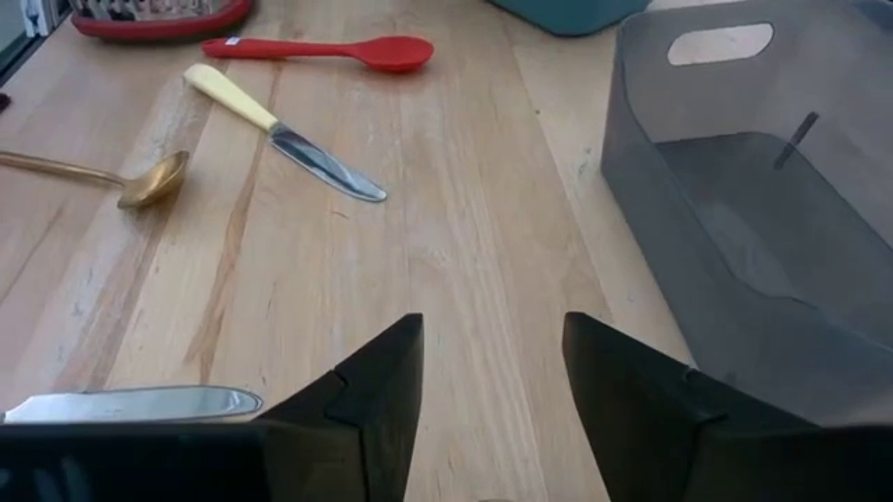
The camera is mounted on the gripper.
To bring the fingertips to the slim utensil at (x=200, y=75), the gripper must move 202 mm to the left, 62 mm up and 273 mm forward.
